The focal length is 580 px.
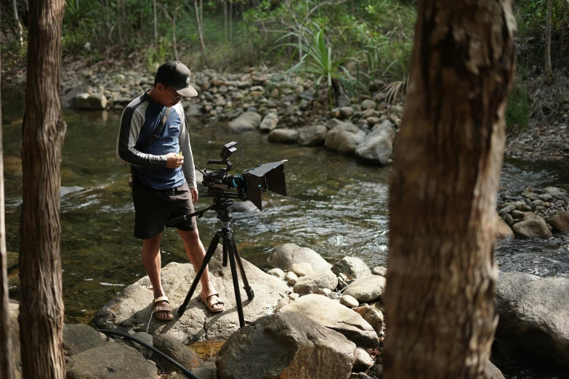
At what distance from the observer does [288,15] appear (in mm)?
12031

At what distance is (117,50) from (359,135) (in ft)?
26.7

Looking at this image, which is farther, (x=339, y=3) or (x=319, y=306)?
(x=339, y=3)

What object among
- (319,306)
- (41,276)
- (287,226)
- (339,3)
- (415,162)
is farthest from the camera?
(339,3)

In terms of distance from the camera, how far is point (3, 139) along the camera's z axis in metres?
8.91

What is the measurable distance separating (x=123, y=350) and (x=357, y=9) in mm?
10899

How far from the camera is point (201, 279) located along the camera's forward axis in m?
3.46

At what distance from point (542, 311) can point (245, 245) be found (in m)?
2.64

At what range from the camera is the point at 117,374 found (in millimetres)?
2578

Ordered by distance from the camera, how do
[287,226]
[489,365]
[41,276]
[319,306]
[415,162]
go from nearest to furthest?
1. [415,162]
2. [41,276]
3. [489,365]
4. [319,306]
5. [287,226]

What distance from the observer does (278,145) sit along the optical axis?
29.4 ft

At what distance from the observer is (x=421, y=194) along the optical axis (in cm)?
130

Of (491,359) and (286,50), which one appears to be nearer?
(491,359)

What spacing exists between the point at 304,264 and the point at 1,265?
306cm

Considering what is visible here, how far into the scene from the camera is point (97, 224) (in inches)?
219

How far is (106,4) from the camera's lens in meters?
15.1

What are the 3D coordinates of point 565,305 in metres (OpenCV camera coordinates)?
(1.58, 0.65, 3.25)

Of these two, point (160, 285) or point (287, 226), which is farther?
point (287, 226)

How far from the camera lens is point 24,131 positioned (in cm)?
213

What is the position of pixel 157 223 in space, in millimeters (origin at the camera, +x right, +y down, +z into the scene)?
(-721, 192, 3270)

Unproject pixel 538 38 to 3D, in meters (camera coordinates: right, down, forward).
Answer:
(4.00, -2.37, 9.07)

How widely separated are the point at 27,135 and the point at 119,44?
513 inches

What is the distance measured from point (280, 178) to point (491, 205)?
71.3 inches
